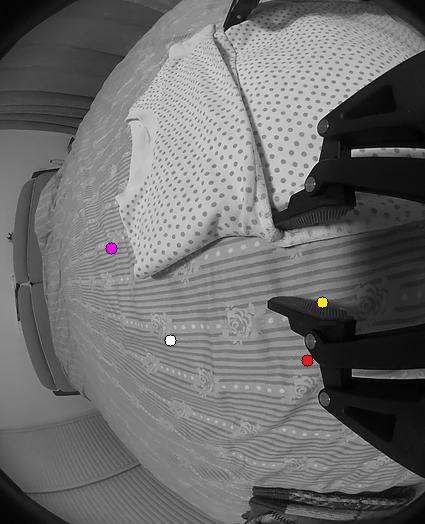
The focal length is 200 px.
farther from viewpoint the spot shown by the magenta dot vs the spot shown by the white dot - the spot shown by the magenta dot
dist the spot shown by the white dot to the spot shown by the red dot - 12.5 cm
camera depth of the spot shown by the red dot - 10.8 cm
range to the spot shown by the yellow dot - 10.5 cm
